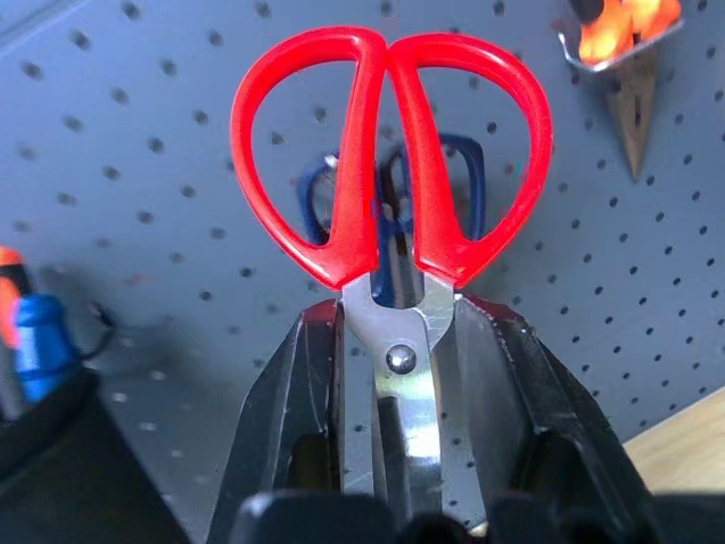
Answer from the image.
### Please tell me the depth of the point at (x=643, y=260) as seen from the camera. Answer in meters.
Maybe 0.267 m.

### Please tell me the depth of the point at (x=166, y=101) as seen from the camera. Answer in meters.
Maybe 0.198 m.

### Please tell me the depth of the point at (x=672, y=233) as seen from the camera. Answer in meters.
Maybe 0.265 m.

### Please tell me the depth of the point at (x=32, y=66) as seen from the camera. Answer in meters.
Maybe 0.187 m.

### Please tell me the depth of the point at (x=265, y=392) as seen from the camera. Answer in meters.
Maybe 0.074 m.

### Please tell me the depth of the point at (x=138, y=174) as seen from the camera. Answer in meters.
Maybe 0.206 m.

